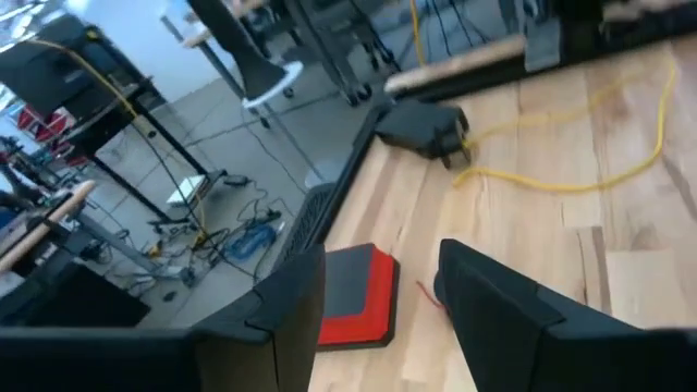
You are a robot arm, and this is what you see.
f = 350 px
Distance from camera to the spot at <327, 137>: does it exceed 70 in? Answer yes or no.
Yes.
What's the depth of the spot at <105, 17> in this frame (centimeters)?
475.6 cm.
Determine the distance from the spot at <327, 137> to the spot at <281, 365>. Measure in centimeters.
258.1 cm.
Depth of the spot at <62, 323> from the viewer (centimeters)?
185.1 cm.
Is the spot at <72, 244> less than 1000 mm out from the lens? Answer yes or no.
No.
